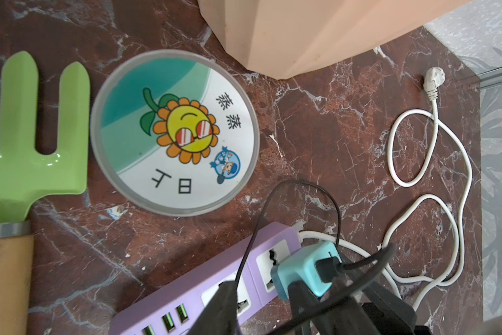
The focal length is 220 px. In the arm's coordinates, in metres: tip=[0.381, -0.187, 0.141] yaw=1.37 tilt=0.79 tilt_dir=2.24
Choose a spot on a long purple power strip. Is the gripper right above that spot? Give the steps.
Long purple power strip: at (149, 327)
Spot straight below the gripper: (205, 237)
Offset right in the image ≈ -0.042 m
Offset up in the image ≈ -0.048 m
Image right, in the arm's axes = (cos(yaw), sin(yaw)) = (cos(1.37), sin(1.37)) = (0.199, 0.980)
Image up, in the arm's axes = (-sin(yaw), cos(yaw)) = (-0.980, 0.199)
Move = offset right * image right + offset up * image up = -0.042 * (0.199, 0.980) + (-0.048) * (-0.980, 0.199) = (0.039, -0.051) m
Target = tip + move = (0.381, -0.187) + (0.039, -0.051) = (0.420, -0.238) m
Length of the move = sqrt(0.039^2 + (-0.051)^2) = 0.064 m
Lined up (within 0.02 m)? 0.064 >= 0.02, so no
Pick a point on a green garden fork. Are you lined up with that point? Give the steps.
Green garden fork: at (29, 173)
Spot straight below the gripper: (205, 237)
Offset right in the image ≈ -0.113 m
Offset up in the image ≈ 0.050 m
Image right, in the arm's axes = (cos(yaw), sin(yaw)) = (cos(1.37), sin(1.37)) = (0.199, 0.980)
Image up, in the arm's axes = (-sin(yaw), cos(yaw)) = (-0.980, 0.199)
Move = offset right * image right + offset up * image up = -0.113 * (0.199, 0.980) + 0.050 * (-0.980, 0.199) = (-0.071, -0.101) m
Target = tip + move = (0.381, -0.187) + (-0.071, -0.101) = (0.310, -0.288) m
Length of the move = sqrt((-0.071)^2 + (-0.101)^2) = 0.123 m
Lined up (within 0.02 m)? 0.123 >= 0.02, so no
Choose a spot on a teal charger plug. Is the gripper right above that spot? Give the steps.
Teal charger plug: at (297, 268)
Spot straight below the gripper: (205, 237)
Offset right in the image ≈ 0.047 m
Offset up in the image ≈ -0.013 m
Image right, in the arm's axes = (cos(yaw), sin(yaw)) = (cos(1.37), sin(1.37)) = (0.199, 0.980)
Image up, in the arm's axes = (-sin(yaw), cos(yaw)) = (-0.980, 0.199)
Move = offset right * image right + offset up * image up = 0.047 * (0.199, 0.980) + (-0.013) * (-0.980, 0.199) = (0.022, 0.043) m
Target = tip + move = (0.381, -0.187) + (0.022, 0.043) = (0.403, -0.144) m
Length of the move = sqrt(0.022^2 + 0.043^2) = 0.048 m
Lined up (within 0.02 m)? 0.048 >= 0.02, so no
